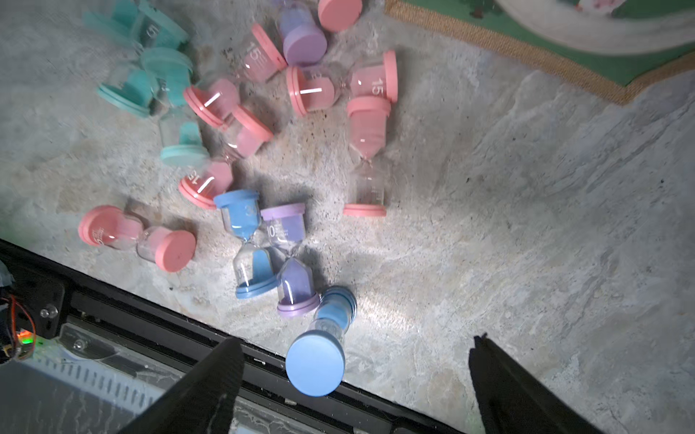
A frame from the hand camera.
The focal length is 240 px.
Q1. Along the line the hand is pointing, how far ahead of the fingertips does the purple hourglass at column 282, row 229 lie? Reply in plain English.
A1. Looking down the gripper's axis, the fingertips are behind the purple hourglass at column 282, row 229 by 15.5 centimeters.

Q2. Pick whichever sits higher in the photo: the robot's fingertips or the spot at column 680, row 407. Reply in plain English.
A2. In the photo, the robot's fingertips appear higher than the spot at column 680, row 407.

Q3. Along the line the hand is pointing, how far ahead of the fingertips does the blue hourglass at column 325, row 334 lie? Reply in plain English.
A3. Looking down the gripper's axis, the fingertips are behind the blue hourglass at column 325, row 334 by 7.1 centimeters.

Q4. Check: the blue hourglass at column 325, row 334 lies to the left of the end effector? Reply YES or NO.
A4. YES

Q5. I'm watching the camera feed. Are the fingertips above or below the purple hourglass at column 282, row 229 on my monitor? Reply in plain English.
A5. In the 2D image, the fingertips are below the purple hourglass at column 282, row 229.

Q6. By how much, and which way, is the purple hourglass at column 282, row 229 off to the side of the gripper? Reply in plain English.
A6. The horizontal offset in the image from the tool tip to the purple hourglass at column 282, row 229 is 7.4 centimeters to the left.

